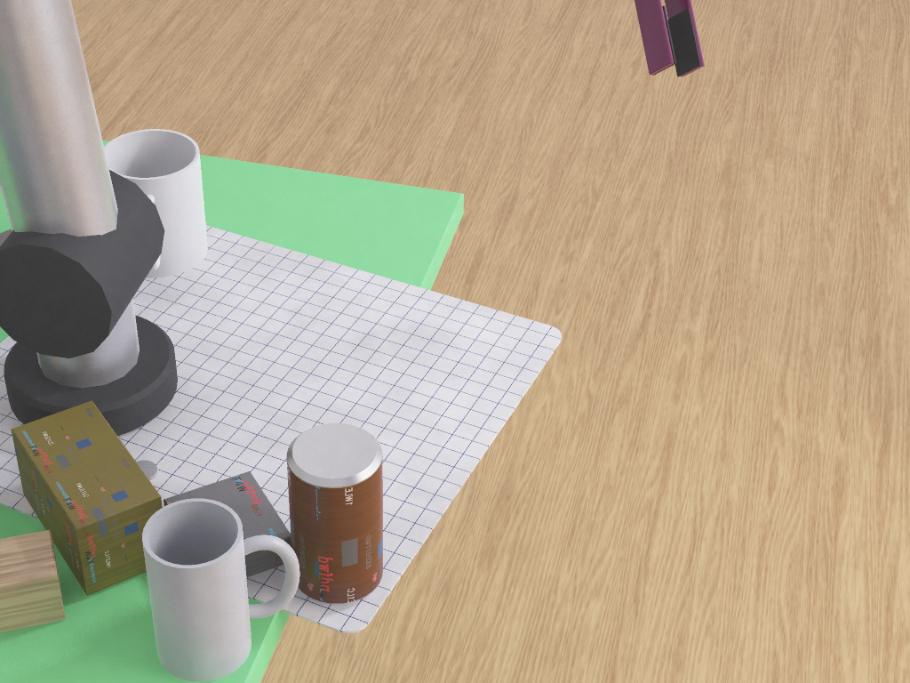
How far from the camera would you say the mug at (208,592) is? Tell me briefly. Its depth is about 1032 mm.
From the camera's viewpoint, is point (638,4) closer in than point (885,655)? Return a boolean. true
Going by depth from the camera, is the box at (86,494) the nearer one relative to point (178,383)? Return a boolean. true
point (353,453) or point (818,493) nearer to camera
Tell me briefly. Point (353,453).
